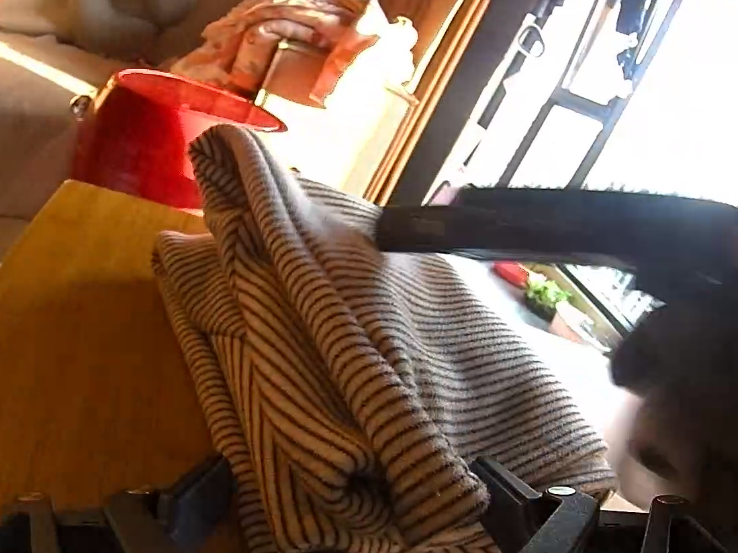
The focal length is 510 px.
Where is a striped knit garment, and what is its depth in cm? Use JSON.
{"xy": [351, 373], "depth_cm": 12.4}
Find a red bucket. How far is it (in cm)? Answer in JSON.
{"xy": [142, 122], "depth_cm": 42.8}
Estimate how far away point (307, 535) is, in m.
0.123
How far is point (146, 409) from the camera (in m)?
0.173
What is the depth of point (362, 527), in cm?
12.4
